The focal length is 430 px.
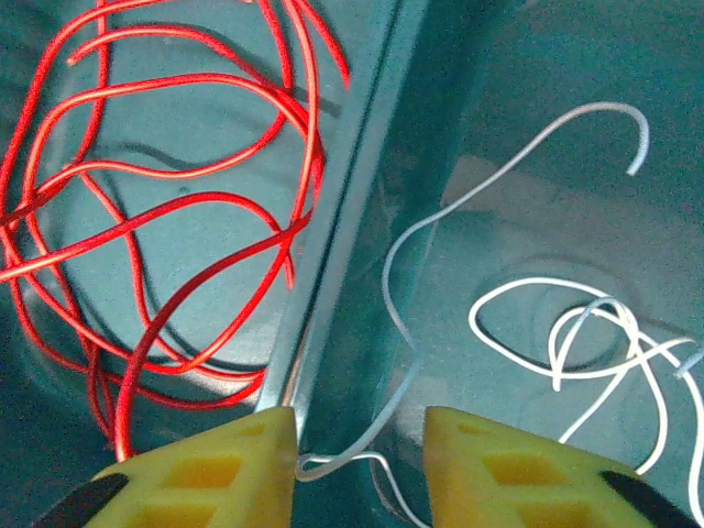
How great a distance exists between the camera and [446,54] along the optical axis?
0.395 feet

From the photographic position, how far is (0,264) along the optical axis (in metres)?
0.188

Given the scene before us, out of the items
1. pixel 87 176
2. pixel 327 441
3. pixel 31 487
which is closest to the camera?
pixel 327 441

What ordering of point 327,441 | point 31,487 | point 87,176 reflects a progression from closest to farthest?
1. point 327,441
2. point 31,487
3. point 87,176

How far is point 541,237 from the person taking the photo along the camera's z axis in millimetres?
149

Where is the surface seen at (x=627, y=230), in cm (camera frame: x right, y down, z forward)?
(9.2, -1.3, 14.3)

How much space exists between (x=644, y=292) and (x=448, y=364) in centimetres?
7.0

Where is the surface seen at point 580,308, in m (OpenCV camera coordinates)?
(0.078, 0.014, 0.146)

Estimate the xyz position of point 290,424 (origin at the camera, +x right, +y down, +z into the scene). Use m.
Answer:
(-0.012, 0.029, 0.081)

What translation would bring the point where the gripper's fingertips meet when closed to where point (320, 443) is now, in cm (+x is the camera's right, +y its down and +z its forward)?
(-1.1, 1.8, 3.6)

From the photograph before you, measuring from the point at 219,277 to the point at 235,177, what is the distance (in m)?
0.041

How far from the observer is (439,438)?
75 millimetres

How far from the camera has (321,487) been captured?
144 millimetres

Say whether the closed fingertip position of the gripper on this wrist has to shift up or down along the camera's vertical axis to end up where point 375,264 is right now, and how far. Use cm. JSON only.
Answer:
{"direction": "up", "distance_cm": 3.6}

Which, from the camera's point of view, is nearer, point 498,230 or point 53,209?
point 498,230

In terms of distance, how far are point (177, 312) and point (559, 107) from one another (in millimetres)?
167

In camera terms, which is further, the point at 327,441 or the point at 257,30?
the point at 257,30

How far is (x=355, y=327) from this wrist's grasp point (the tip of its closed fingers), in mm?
37

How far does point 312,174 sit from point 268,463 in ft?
0.369

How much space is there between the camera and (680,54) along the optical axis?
5.31 inches

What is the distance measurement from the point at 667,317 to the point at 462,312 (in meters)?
0.066

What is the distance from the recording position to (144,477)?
6.3 centimetres

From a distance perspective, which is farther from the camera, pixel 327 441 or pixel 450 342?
pixel 450 342

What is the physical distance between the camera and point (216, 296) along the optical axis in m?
0.179

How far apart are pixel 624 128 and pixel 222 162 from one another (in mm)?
144

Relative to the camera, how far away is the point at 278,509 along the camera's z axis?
68mm

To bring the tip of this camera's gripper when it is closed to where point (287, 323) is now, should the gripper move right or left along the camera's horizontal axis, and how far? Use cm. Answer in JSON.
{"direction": "left", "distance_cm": 1.8}
